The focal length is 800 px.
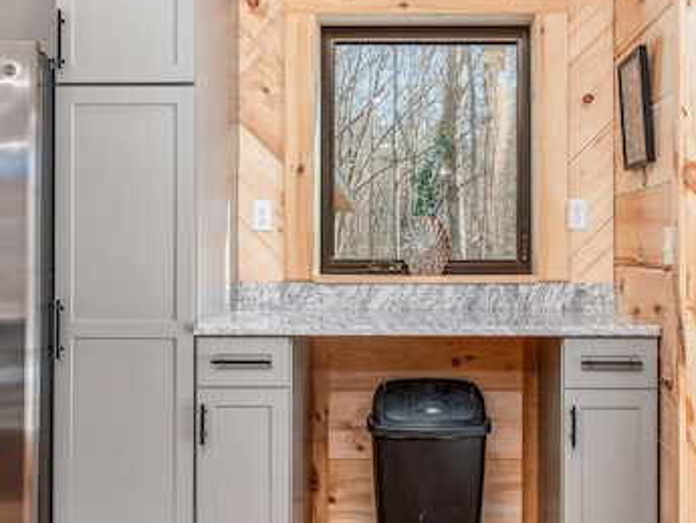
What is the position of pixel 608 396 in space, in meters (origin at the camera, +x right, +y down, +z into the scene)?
(0.85, 0.44, 2.56)

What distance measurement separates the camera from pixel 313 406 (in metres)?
3.24

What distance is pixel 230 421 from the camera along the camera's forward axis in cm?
270

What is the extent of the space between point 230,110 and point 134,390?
1.11 metres

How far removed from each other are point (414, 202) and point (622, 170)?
85cm

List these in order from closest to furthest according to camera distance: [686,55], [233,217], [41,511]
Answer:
[686,55] < [41,511] < [233,217]

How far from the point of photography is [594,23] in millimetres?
3070

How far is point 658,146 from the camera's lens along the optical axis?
96.7 inches

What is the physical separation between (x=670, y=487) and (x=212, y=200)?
1.79 meters

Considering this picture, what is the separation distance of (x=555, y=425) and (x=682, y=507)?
0.53 metres

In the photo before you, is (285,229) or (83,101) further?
(285,229)

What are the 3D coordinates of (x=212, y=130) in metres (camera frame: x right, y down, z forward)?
(-0.48, -0.47, 2.89)

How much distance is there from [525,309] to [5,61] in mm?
2026

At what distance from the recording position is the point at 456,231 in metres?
3.30

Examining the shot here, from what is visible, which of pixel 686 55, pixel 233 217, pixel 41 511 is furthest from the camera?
pixel 233 217

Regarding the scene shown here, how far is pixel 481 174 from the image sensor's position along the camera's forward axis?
329 cm

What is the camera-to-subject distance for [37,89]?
8.48 ft

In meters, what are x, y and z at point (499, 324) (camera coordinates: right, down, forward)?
(0.51, 0.21, 2.67)

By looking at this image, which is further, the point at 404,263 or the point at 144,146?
the point at 404,263

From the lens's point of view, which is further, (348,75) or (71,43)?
(348,75)

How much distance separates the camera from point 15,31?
2.99m

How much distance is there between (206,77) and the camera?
9.22 ft

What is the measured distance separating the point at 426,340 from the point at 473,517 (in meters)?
0.74
